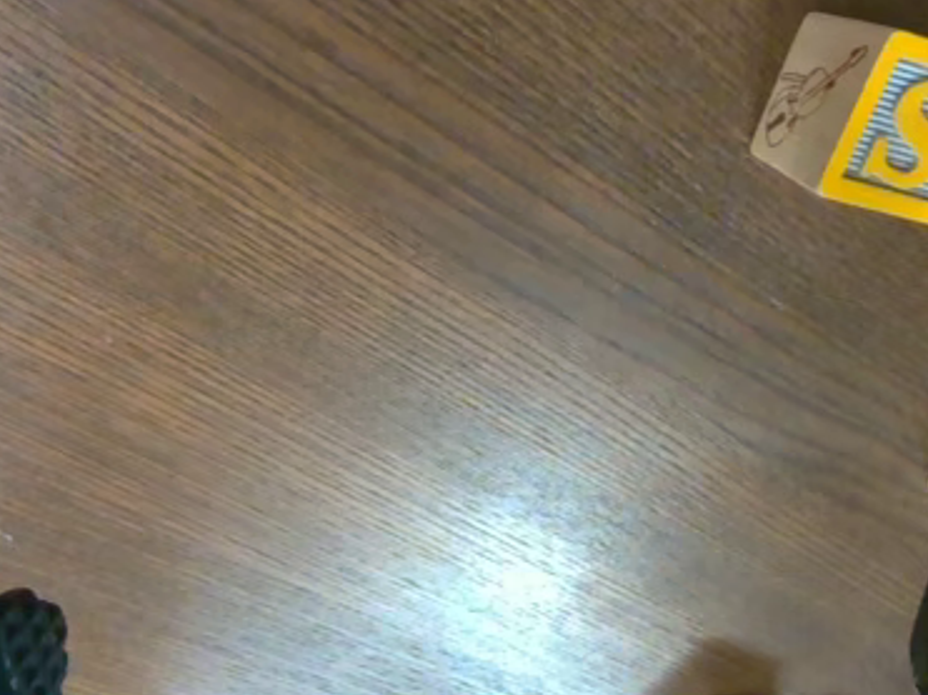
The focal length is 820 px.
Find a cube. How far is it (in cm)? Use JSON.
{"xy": [894, 106], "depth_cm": 14.3}
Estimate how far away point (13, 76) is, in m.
0.15
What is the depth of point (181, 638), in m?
0.23
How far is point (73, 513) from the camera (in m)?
0.20
